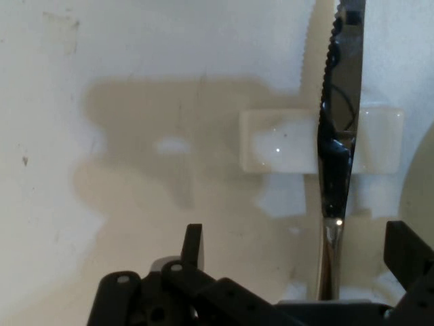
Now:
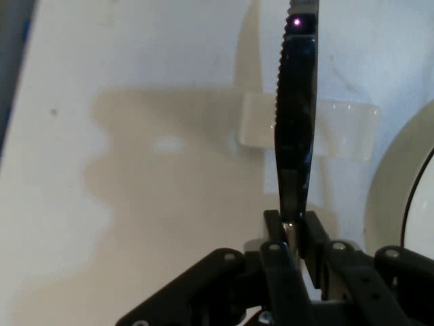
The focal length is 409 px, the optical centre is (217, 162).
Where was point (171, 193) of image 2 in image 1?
[173, 234]
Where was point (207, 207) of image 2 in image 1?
[216, 244]
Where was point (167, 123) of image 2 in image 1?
[157, 157]
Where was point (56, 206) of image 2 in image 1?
[46, 263]
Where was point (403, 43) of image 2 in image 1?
[421, 30]
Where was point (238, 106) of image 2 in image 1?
[236, 127]
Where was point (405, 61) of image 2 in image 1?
[425, 50]
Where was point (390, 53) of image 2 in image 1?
[406, 43]
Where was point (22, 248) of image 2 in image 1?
[16, 313]
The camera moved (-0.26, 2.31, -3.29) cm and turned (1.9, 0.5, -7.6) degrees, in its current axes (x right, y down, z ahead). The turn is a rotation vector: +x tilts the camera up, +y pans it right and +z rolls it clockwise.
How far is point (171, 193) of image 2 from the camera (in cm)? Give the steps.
In image 1: (173, 234)
Lens distortion: small
Corrected for the turn = (173, 234) rotated by (-1.9, -0.5, 7.6) degrees = (159, 241)
Parallax in y = 241 - 193 = 48 px
Pixels from centre = 241 - 162 = 79 px
Depth = (focal length * move down - pixels from centre * move ahead) / parallax = (409 * 2.31 - 79 * (-3.29)) / 48 = (944.79 - (-259.91)) / 48 = 1204.7 / 48 = 25.1 cm
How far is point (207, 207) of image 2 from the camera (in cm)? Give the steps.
In image 1: (216, 244)
Lens distortion: small
Corrected for the turn = (216, 244) rotated by (-1.9, -0.5, 7.6) degrees = (201, 257)
Parallax in y = 257 - 207 = 50 px
Pixels from centre = 257 - 162 = 95 px
Depth = (focal length * move down - pixels from centre * move ahead) / parallax = (409 * 2.31 - 95 * (-3.29)) / 50 = (944.79 - (-312.55)) / 50 = 1257.34 / 50 = 25.1 cm
